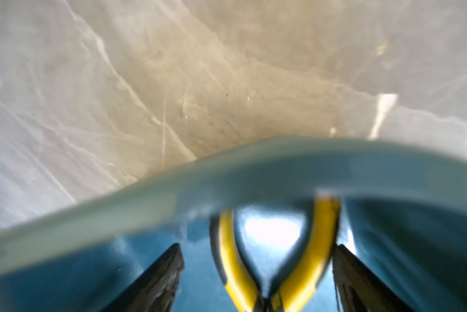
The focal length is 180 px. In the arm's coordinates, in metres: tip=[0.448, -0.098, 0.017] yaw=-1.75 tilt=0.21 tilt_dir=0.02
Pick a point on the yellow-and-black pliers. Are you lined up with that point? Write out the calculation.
Yellow-and-black pliers: at (294, 292)
Going straight down, the gripper lands at: (255, 243)
Gap right in the picture ≈ 0.020 m
Gap up in the picture ≈ -0.010 m
Picture right, in the arm's axes = (cos(yaw), sin(yaw)) = (cos(-1.75), sin(-1.75)) = (-0.178, -0.984)
Picture up, in the arm's axes = (-sin(yaw), cos(yaw)) = (0.984, -0.178)
Move = gap right × picture right + gap up × picture up = 0.020 × (-0.178, -0.984) + (-0.010) × (0.984, -0.178) = (-0.013, -0.018) m
Goal = tip + move = (0.448, -0.098) + (-0.013, -0.018) = (0.435, -0.116) m
Distance to move = √((-0.013)² + (-0.018)²) = 0.022 m
Lined up (within 0.02 m)? 0.022 ≥ 0.02, so no
